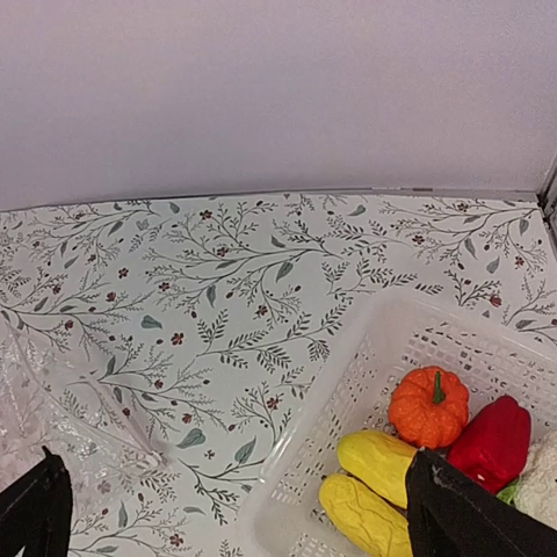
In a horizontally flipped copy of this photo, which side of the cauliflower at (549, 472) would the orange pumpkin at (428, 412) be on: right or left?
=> right
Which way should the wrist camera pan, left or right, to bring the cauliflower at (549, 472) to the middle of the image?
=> right
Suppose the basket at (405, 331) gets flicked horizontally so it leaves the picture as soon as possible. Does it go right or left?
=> right
